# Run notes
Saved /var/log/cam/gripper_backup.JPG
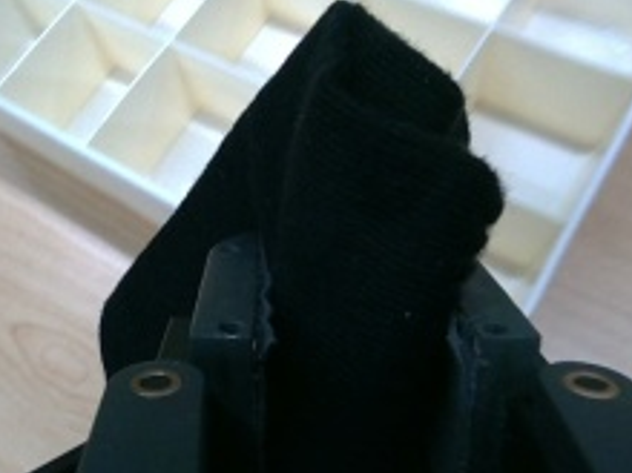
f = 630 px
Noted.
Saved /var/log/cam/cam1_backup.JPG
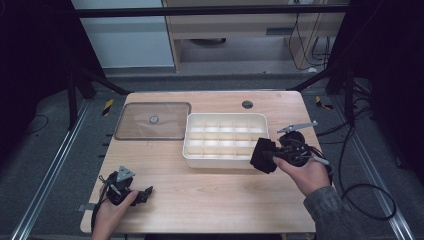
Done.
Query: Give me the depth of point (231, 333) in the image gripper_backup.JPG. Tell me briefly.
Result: Roughly 7.4cm.
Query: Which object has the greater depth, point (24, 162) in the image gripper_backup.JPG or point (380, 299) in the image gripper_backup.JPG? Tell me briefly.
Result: It would be point (24, 162) in the image gripper_backup.JPG.
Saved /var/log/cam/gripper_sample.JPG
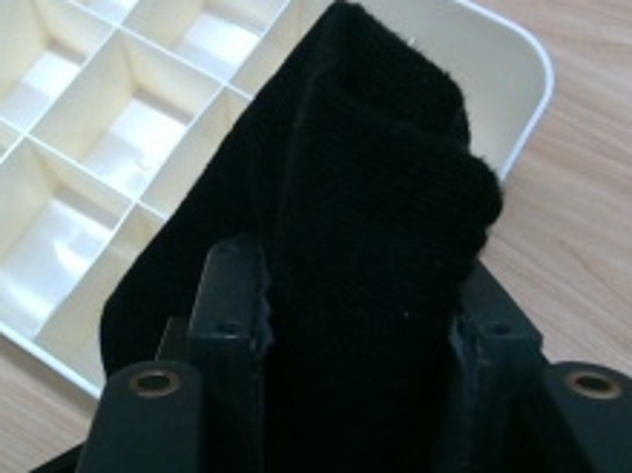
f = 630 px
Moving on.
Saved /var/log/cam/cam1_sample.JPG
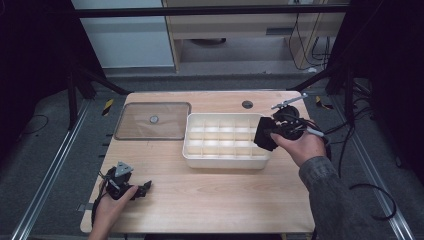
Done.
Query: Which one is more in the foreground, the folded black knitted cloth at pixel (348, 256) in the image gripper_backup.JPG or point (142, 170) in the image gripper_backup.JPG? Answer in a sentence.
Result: The folded black knitted cloth at pixel (348, 256) in the image gripper_backup.JPG sits closer.
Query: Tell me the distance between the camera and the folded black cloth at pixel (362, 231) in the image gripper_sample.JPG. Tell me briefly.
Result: Depth: 7.6cm.
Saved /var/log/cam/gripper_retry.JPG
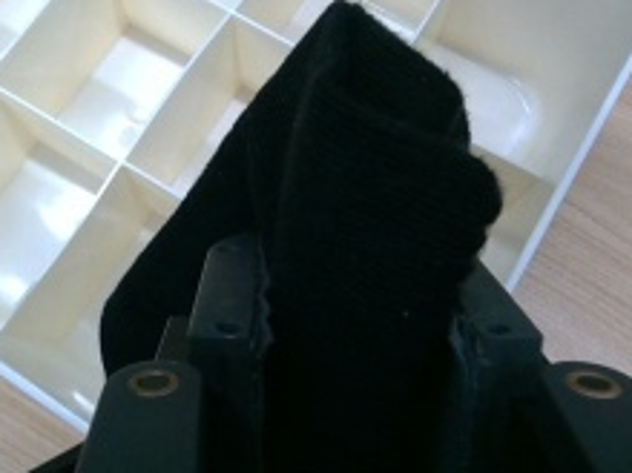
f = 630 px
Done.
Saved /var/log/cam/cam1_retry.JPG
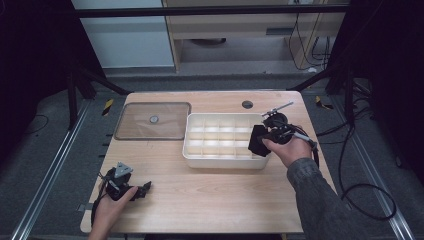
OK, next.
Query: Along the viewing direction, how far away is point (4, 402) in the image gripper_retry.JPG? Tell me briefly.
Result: I'd estimate 22.0cm.
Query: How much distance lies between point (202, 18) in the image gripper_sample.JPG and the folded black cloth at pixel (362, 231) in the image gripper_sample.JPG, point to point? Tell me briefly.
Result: Estimated: 28.5cm.
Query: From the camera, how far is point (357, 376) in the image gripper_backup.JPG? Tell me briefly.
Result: 8.1cm.
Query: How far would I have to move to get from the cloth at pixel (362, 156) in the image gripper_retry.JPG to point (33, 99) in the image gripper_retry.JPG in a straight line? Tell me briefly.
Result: The distance is about 19.7cm.
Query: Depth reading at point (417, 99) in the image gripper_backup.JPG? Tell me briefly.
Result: Point (417, 99) in the image gripper_backup.JPG sits about 8.4cm away.
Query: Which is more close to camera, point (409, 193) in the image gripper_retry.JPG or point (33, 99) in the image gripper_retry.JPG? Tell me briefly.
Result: Point (409, 193) in the image gripper_retry.JPG is nearer the lens.
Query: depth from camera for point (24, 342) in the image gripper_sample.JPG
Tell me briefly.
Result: Estimated at 19.4cm.
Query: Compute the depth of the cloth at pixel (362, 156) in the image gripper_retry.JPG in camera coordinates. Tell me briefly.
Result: Maybe 7.3cm.
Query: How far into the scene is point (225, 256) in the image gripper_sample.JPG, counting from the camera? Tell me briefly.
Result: Looks like 9.3cm.
